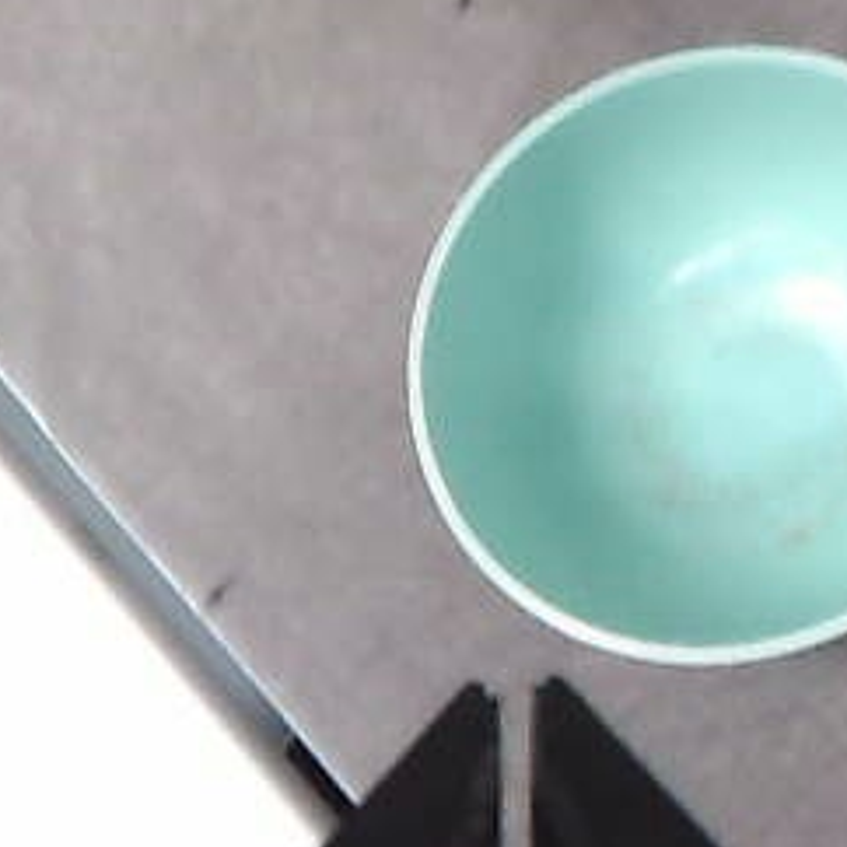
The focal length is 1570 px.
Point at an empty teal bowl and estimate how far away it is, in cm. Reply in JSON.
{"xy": [726, 351], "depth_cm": 35.2}
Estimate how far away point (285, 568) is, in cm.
37.0
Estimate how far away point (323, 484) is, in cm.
37.4
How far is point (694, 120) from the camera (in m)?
0.328
